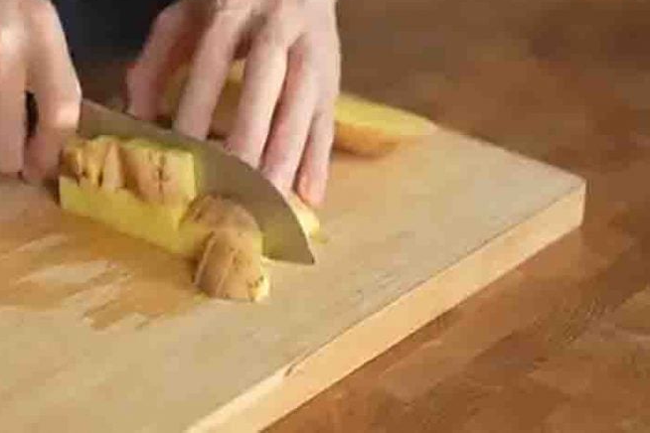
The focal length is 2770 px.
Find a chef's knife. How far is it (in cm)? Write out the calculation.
Location: (217, 179)
Endpoints: (86, 99), (312, 254)
Apparent size = √((312 - 86)² + (254 - 99)²) = 274 px
Real size ≈ 15.0 cm
Distance from the camera = focal length × real size / apparent size = 2770 × 15.0 / 274 = 151.6 cm
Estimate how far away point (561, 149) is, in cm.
171.0
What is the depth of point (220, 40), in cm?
162.9
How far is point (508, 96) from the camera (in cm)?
178.5
